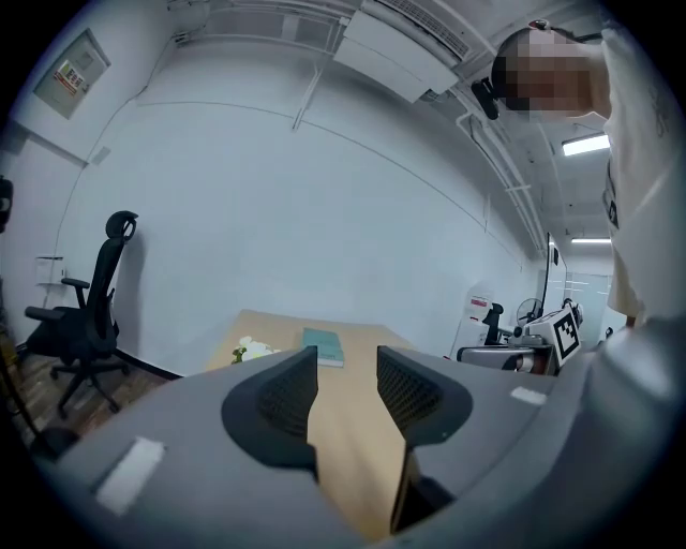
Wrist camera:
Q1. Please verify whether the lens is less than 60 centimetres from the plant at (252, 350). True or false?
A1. true

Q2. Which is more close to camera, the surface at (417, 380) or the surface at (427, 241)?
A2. the surface at (417, 380)

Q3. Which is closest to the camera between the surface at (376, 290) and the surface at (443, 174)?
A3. the surface at (376, 290)

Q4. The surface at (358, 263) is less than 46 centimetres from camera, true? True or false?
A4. false

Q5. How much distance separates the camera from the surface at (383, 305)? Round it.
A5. 125 centimetres

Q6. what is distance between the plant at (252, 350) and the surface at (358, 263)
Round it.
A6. 92 centimetres

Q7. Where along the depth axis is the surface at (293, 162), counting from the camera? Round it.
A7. 92 centimetres

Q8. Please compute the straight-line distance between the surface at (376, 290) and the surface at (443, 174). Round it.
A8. 147 centimetres

